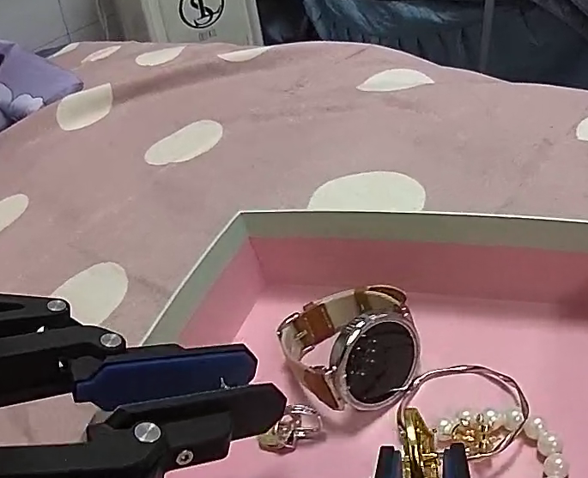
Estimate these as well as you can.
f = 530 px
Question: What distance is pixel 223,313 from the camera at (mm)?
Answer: ~254 mm

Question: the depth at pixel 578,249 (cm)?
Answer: ~19.7 cm

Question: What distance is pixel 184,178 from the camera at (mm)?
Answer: ~399 mm

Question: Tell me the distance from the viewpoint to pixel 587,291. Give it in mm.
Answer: ~205 mm

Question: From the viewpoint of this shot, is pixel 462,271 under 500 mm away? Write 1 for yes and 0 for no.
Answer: 1

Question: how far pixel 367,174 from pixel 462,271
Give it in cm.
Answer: ~13.0 cm

